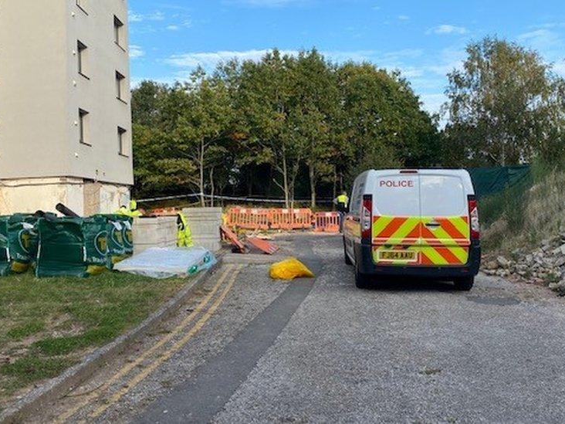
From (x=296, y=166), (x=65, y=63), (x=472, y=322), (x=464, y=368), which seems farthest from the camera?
(x=296, y=166)

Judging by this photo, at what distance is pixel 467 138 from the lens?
1659 inches

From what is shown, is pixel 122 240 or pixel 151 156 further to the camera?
pixel 151 156

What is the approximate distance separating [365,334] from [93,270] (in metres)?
6.26

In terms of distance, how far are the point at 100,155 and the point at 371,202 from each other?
1734 cm

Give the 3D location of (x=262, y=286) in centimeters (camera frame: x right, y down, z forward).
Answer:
(-36, 138, 1124)

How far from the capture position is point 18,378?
535 centimetres

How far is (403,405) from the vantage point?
4.74 metres

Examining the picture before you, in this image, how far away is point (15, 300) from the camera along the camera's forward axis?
908 centimetres

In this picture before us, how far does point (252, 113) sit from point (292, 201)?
22.5 ft

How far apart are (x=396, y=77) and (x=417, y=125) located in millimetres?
4580

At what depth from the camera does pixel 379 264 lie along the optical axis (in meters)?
10.0

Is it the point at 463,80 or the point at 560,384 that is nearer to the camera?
the point at 560,384

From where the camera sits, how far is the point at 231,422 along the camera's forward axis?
4.45 meters

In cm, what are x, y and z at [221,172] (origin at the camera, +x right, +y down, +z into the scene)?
(-449, -288, 4467)

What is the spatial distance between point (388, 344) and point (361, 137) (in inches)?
1413

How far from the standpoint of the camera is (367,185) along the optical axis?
10.6 metres

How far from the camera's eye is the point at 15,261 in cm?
1177

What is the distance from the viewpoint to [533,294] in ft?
33.5

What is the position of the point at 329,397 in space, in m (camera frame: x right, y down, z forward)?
(0.39, 1.51, 4.98)

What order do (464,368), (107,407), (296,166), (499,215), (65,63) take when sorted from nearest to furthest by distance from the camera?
(107,407) < (464,368) < (499,215) < (65,63) < (296,166)

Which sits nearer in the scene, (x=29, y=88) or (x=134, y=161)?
(x=29, y=88)

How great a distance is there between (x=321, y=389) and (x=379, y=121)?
127ft
